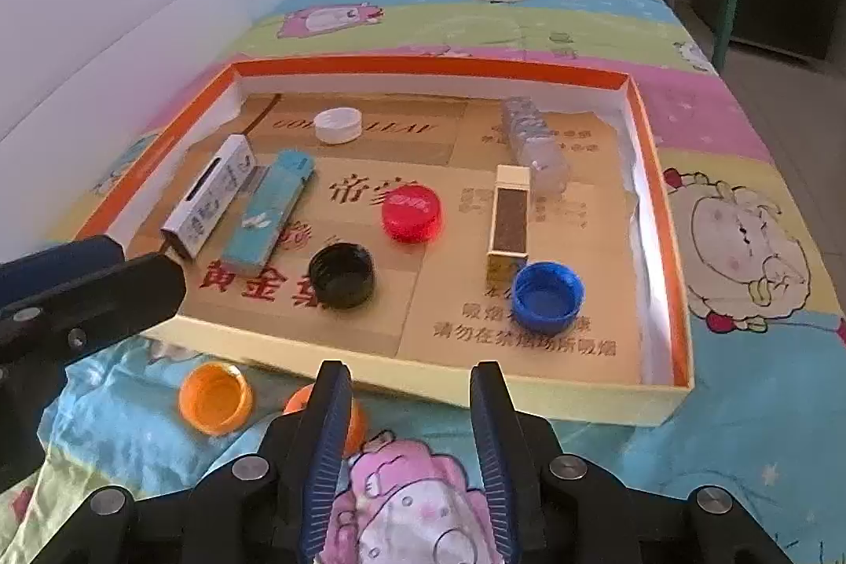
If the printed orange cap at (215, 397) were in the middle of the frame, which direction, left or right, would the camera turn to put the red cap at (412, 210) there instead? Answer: right
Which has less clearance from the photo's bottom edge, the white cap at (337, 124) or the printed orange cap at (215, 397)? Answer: the printed orange cap
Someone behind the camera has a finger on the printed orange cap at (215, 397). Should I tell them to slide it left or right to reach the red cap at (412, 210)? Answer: right
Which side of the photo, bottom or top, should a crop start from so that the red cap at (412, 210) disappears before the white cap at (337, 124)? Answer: bottom
